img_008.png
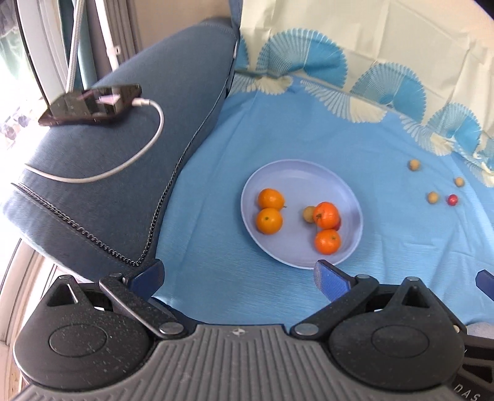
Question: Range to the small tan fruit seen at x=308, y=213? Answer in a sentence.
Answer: The estimated depth of the small tan fruit seen at x=308, y=213 from the camera is 0.333 meters.

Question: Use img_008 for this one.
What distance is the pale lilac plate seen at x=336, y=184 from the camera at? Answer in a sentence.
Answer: From where the picture was taken, the pale lilac plate seen at x=336, y=184 is about 0.368 meters away.

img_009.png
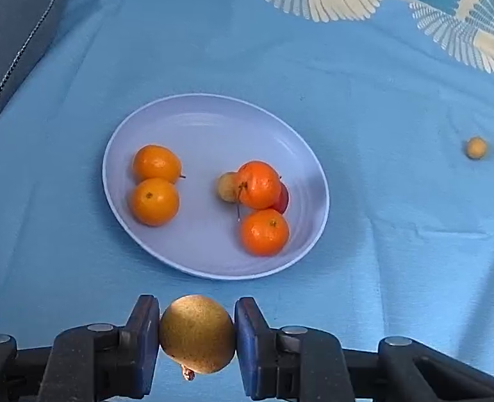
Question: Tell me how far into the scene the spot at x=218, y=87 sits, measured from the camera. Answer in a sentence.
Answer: The distance from the camera to the spot at x=218, y=87 comes out to 0.491 meters.

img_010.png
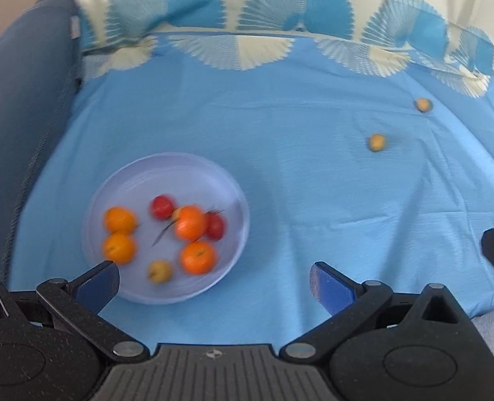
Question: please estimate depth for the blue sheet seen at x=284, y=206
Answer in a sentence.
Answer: Looking through the camera, the blue sheet seen at x=284, y=206 is about 0.368 meters away.

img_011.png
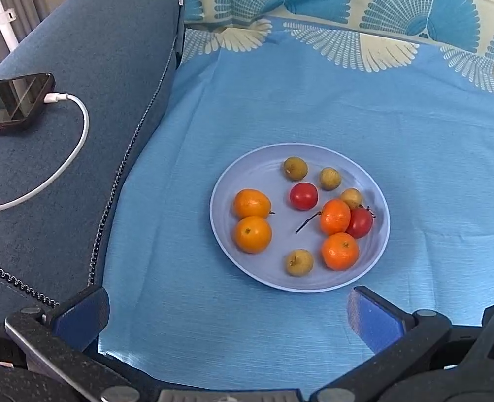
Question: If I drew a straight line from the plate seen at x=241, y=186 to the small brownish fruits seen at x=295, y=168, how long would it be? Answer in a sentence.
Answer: A string stretched from the plate seen at x=241, y=186 to the small brownish fruits seen at x=295, y=168 would measure 0.067 meters.

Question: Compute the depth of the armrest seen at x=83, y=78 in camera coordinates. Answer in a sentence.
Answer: The distance from the camera to the armrest seen at x=83, y=78 is 0.349 meters.

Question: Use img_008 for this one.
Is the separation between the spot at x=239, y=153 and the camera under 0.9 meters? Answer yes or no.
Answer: yes

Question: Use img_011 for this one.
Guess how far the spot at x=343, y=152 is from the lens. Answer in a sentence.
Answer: The z-distance from the camera to the spot at x=343, y=152 is 0.466 meters.

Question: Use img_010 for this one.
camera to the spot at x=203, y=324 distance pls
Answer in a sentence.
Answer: Looking through the camera, the spot at x=203, y=324 is about 0.286 meters away.

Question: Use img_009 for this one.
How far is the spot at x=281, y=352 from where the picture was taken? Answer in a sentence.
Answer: Relative to the camera, the spot at x=281, y=352 sits at a depth of 0.104 meters.

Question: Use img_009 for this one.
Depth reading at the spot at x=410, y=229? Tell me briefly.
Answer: The depth of the spot at x=410, y=229 is 0.445 meters.

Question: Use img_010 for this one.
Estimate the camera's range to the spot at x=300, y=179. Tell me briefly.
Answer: The spot at x=300, y=179 is at a depth of 0.390 meters.

